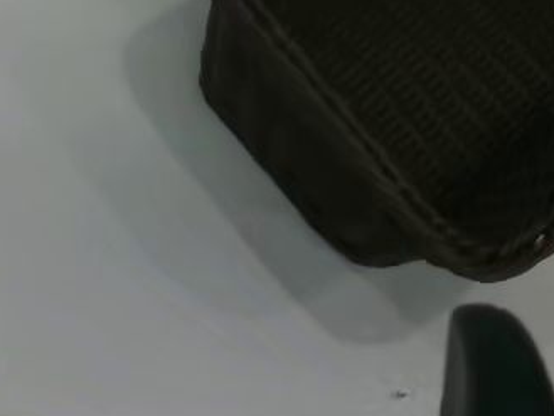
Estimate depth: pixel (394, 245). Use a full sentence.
Seen from the camera, pixel (394, 245) lies at a depth of 18.2 inches.
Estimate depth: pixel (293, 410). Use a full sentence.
Seen from the camera, pixel (293, 410) lies at a depth of 18.3 inches.
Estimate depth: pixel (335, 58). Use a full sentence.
Seen from the camera, pixel (335, 58) lies at a depth of 21.2 inches.
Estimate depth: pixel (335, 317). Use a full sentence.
Seen from the camera, pixel (335, 317) lies at a depth of 19.3 inches.
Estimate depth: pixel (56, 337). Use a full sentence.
Seen from the camera, pixel (56, 337) lies at a depth of 17.3 inches.
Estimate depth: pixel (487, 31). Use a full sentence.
Seen from the camera, pixel (487, 31) lies at a depth of 22.9 inches.
